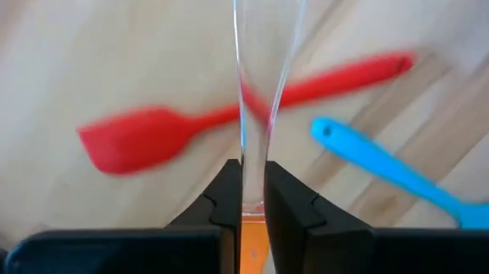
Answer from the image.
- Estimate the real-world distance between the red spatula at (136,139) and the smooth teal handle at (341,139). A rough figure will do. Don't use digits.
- Thirteen centimetres.
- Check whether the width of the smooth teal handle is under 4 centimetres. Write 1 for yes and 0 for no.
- 1
